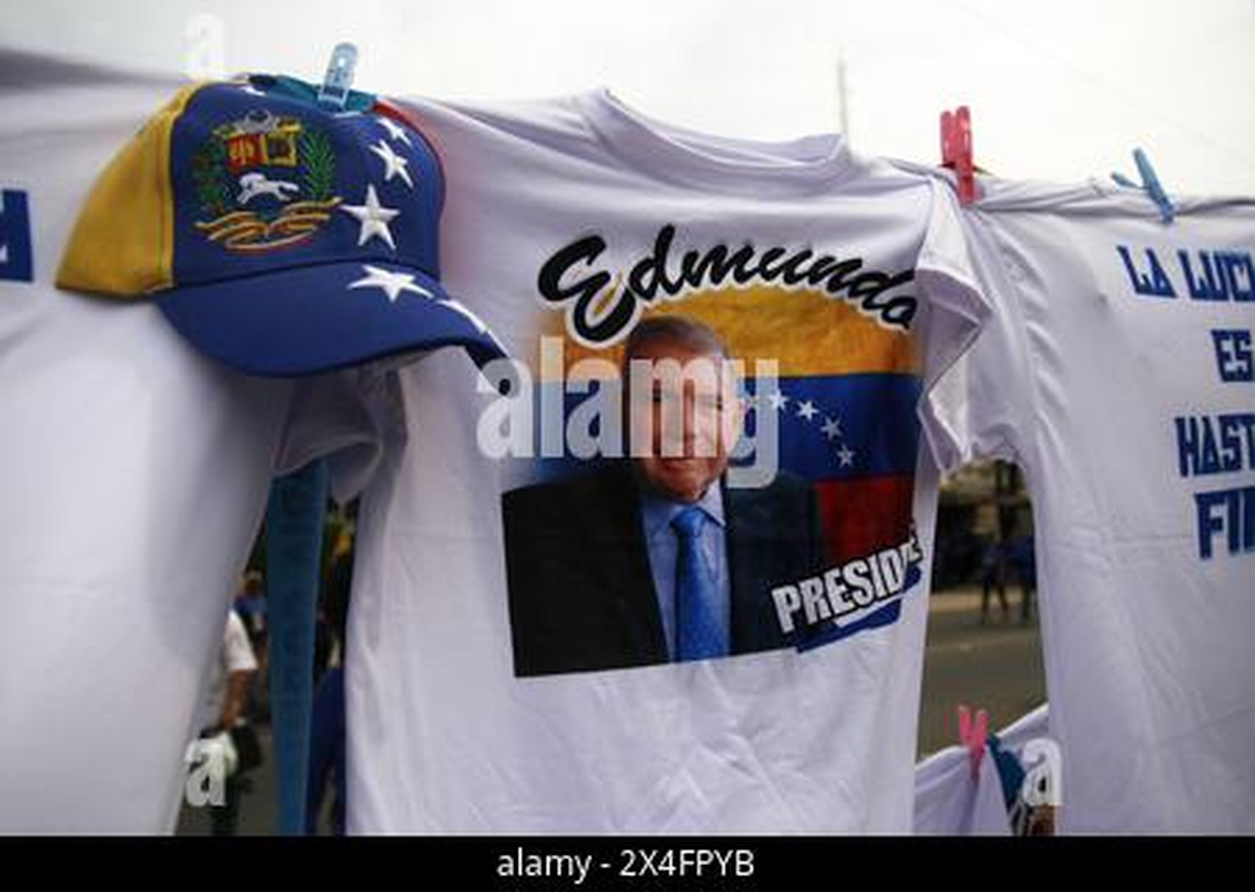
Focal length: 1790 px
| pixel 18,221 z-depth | 1.13m |
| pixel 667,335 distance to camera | 1.33m |
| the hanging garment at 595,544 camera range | 1.31m |
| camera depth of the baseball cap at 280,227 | 1.15m |
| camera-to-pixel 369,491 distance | 1.27m |
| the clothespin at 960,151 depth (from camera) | 1.50m |
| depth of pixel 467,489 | 1.28m |
